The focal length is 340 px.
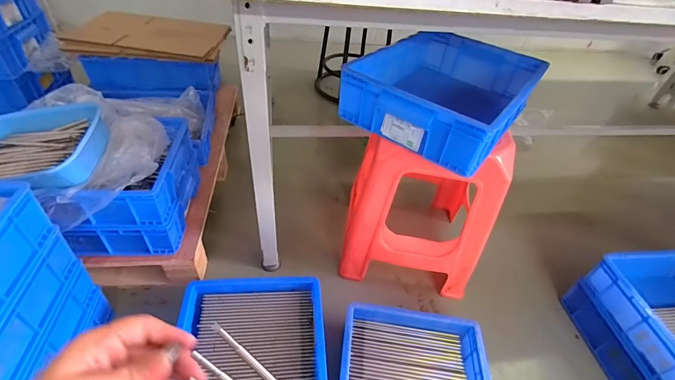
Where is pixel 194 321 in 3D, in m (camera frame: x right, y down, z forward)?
(-0.312, 0.287, 0.733)

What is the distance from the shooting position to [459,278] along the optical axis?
880mm

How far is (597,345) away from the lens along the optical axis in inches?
31.93

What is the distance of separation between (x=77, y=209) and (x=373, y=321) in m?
0.663

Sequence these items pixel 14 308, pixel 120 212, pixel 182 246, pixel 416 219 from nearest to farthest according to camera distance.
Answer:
pixel 14 308 → pixel 120 212 → pixel 182 246 → pixel 416 219

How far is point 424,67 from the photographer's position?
87.1 centimetres

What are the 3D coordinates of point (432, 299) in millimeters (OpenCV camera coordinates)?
(257, 294, 908)

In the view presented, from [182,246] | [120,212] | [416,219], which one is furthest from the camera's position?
[416,219]

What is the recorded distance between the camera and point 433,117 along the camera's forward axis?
0.554 m

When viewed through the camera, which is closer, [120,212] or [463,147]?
[463,147]

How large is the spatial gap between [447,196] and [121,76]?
1138mm

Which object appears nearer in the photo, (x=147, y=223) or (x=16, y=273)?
(x=16, y=273)

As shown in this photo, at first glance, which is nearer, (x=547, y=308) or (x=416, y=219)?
(x=547, y=308)

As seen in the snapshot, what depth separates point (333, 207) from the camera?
3.656 ft

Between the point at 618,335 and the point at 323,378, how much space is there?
0.665 metres

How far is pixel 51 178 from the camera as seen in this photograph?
62.0 centimetres

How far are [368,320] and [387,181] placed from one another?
32.2 cm

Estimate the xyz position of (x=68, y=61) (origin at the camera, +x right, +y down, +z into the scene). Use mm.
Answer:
(-854, -409, 1068)

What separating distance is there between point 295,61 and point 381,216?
116.3 cm

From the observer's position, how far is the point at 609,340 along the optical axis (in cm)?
77.8

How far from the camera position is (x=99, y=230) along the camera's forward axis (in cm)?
73.7

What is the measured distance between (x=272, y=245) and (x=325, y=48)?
44.10 inches

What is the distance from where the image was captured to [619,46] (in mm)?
2108
